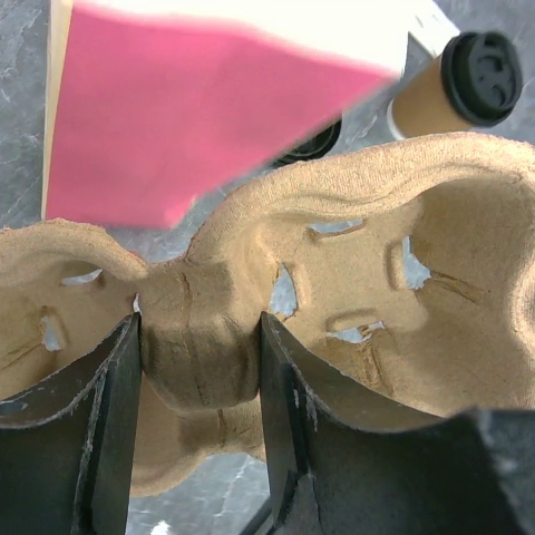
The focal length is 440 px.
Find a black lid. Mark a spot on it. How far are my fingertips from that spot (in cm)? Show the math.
Where the fingertips would meet: at (200, 323), depth ≈ 14.9 cm
Black lid: at (480, 67), depth ≈ 38.3 cm
Ahead = object depth - fingertip depth = 38.3 - 14.9 = 23.4 cm
Right of the fingertips ≈ 24.5 cm
Down from the fingertips ≈ -19.7 cm
Total distance = sqrt(ahead^2 + right^2 + down^2) = sqrt(23.4^2 + 24.5^2 + (-19.7)^2) = 39.2 cm
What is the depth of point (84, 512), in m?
0.070
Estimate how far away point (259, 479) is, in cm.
39.1
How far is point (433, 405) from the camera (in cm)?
15.9
